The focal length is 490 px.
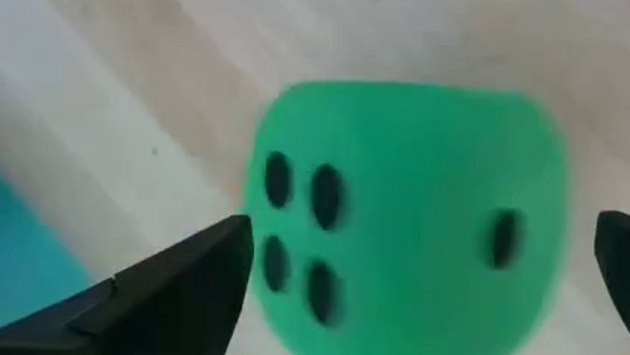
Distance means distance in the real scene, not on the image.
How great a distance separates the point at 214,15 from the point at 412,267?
142 millimetres

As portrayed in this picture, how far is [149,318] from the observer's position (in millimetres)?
74

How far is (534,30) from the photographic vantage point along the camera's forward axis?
168 mm

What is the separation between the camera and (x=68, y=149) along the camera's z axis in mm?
238

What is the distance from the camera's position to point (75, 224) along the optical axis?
0.810 feet

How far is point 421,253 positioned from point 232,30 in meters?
0.134

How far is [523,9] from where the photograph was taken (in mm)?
168

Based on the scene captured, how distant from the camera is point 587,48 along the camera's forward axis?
0.540ft

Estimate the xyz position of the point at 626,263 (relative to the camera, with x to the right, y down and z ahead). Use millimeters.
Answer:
(61, 17, 90)

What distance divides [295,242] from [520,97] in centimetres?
10.8

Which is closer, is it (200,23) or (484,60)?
(484,60)

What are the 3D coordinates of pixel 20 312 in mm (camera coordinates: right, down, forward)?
(-124, 57, 227)

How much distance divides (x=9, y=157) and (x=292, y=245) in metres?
0.189

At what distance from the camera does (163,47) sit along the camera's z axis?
0.700 feet

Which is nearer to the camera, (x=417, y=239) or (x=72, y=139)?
(x=417, y=239)

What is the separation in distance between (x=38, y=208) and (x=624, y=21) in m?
0.267

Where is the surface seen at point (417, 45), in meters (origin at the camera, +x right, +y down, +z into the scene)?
(0.040, -0.051, 0.182)

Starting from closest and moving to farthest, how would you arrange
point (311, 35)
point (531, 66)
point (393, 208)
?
point (393, 208), point (531, 66), point (311, 35)

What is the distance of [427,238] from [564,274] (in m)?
0.110

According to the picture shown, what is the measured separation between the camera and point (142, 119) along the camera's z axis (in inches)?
8.83

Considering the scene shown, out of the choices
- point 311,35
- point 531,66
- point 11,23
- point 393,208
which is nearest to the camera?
point 393,208

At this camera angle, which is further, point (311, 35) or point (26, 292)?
point (26, 292)

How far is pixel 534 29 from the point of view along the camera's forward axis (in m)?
0.168
